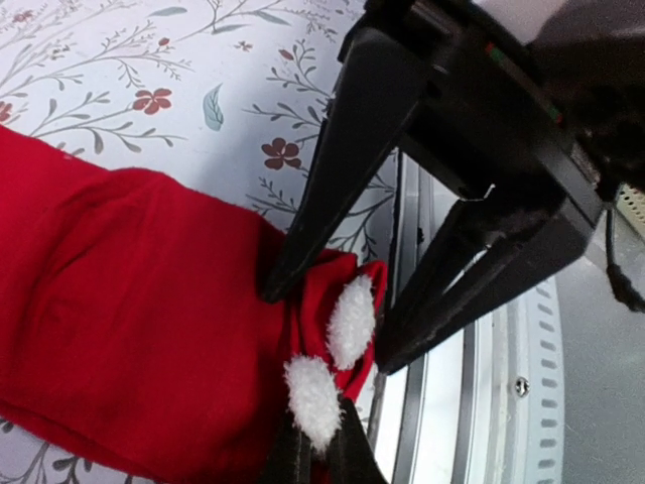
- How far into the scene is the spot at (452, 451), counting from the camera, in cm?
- 11.2cm.
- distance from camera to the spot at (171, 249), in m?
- 0.098m.
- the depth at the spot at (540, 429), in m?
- 0.131m.
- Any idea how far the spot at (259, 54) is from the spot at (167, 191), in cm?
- 11.1cm.
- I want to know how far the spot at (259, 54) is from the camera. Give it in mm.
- 172mm.
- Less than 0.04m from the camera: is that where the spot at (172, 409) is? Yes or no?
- No.
